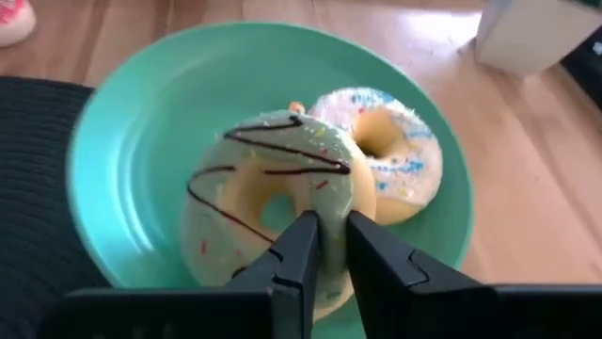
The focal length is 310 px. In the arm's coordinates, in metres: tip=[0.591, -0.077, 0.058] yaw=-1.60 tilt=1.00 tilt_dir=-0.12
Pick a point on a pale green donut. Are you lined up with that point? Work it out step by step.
Pale green donut: at (268, 202)
Spot straight below the gripper: (335, 222)
Error right in the picture ~ -0.024 m
Error up in the picture ~ 0.009 m
Picture right, in the arm's axes = (cos(yaw), sin(yaw)) = (cos(-1.60), sin(-1.60)) = (-0.029, -1.000)
Picture up, in the arm's axes = (-sin(yaw), cos(yaw)) = (1.000, -0.029)
Move = error right * picture right + error up * picture up = -0.024 * (-0.029, -1.000) + 0.009 * (1.000, -0.029) = (0.010, 0.024) m
Goal = tip + move = (0.591, -0.077) + (0.010, 0.024) = (0.601, -0.053) m
Length of the move = sqrt(0.010**2 + 0.024**2) = 0.026 m
Lined up (within 0.02 m)? 0.026 >= 0.02, so no
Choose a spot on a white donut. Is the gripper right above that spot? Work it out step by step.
White donut: at (390, 165)
Spot straight below the gripper: (335, 222)
Error right in the picture ~ 0.031 m
Error up in the picture ~ 0.038 m
Picture right, in the arm's axes = (cos(yaw), sin(yaw)) = (cos(-1.60), sin(-1.60)) = (-0.029, -1.000)
Picture up, in the arm's axes = (-sin(yaw), cos(yaw)) = (1.000, -0.029)
Move = error right * picture right + error up * picture up = 0.031 * (-0.029, -1.000) + 0.038 * (1.000, -0.029) = (0.037, -0.032) m
Goal = tip + move = (0.591, -0.077) + (0.037, -0.032) = (0.628, -0.109) m
Length of the move = sqrt(0.037**2 + (-0.032)**2) = 0.049 m
Lined up (within 0.02 m)? 0.049 >= 0.02, so no
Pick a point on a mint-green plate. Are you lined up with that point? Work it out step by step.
Mint-green plate: at (141, 123)
Spot straight below the gripper: (335, 222)
Error right in the picture ~ -0.096 m
Error up in the picture ~ 0.067 m
Picture right, in the arm's axes = (cos(yaw), sin(yaw)) = (cos(-1.60), sin(-1.60)) = (-0.029, -1.000)
Picture up, in the arm's axes = (-sin(yaw), cos(yaw)) = (1.000, -0.029)
Move = error right * picture right + error up * picture up = -0.096 * (-0.029, -1.000) + 0.067 * (1.000, -0.029) = (0.070, 0.094) m
Goal = tip + move = (0.591, -0.077) + (0.070, 0.094) = (0.661, 0.017) m
Length of the move = sqrt(0.070**2 + 0.094**2) = 0.117 m
Lined up (within 0.02 m)? 0.117 >= 0.02, so no
